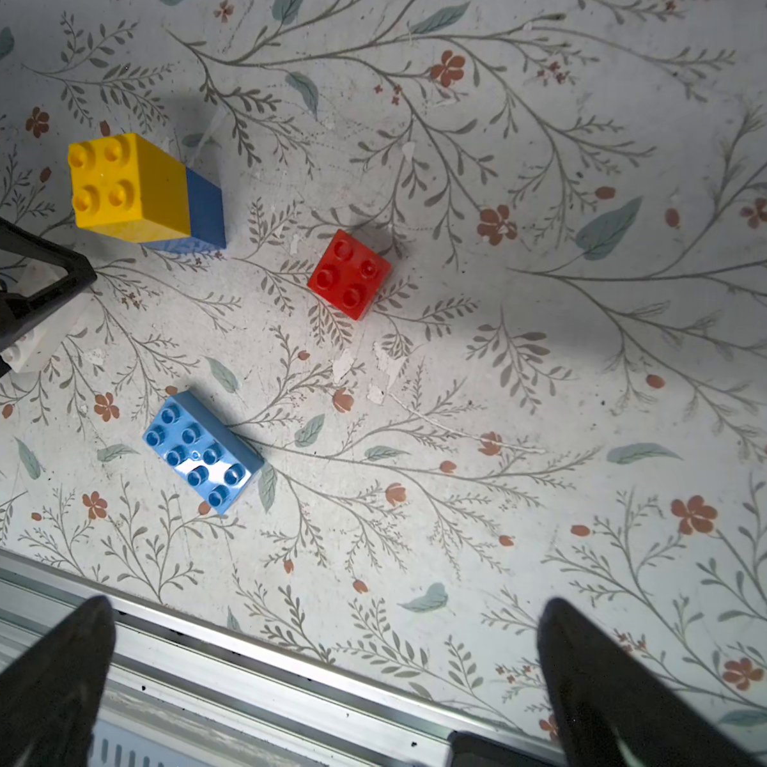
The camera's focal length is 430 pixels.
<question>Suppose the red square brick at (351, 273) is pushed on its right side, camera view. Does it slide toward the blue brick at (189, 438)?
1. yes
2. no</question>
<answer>1</answer>
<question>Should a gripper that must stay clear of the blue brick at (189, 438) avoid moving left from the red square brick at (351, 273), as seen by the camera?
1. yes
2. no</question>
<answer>1</answer>
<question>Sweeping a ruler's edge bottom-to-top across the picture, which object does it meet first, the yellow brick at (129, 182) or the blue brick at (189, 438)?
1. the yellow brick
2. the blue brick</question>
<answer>2</answer>
